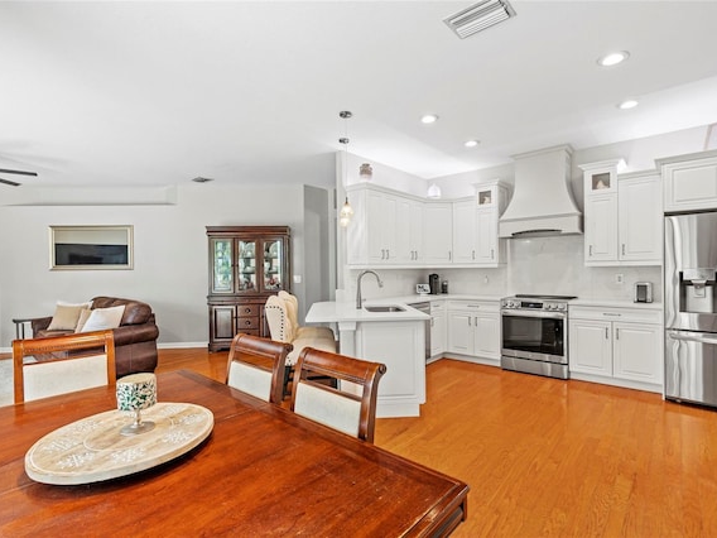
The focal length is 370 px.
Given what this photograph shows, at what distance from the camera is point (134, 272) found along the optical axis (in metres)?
6.09

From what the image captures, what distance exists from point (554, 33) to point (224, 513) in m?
2.86

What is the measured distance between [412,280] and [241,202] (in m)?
3.16

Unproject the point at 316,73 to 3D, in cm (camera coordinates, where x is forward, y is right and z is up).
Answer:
(263, -31, 140)

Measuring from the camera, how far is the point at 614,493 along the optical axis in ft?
6.72

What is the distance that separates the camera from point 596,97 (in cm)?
311

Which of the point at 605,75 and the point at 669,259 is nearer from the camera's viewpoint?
the point at 605,75

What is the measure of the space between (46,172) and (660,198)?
24.6ft

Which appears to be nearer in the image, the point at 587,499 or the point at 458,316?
the point at 587,499

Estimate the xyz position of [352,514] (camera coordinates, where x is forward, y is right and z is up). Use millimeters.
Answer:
(781, -12, -525)

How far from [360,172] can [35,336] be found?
514cm

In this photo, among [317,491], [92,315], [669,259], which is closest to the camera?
[317,491]

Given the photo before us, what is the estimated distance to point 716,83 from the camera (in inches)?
116

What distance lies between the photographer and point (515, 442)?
264 cm

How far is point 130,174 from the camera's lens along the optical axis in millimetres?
5382

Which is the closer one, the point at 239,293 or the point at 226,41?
the point at 226,41

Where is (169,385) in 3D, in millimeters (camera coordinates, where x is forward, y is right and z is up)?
(1659, -861, -532)

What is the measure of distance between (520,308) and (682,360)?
1490mm

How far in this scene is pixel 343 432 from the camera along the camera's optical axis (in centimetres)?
122

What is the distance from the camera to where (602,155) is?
14.2ft

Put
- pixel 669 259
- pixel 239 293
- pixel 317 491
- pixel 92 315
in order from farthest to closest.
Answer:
pixel 239 293, pixel 92 315, pixel 669 259, pixel 317 491

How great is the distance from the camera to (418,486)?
874mm

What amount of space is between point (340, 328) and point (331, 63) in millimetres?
2043
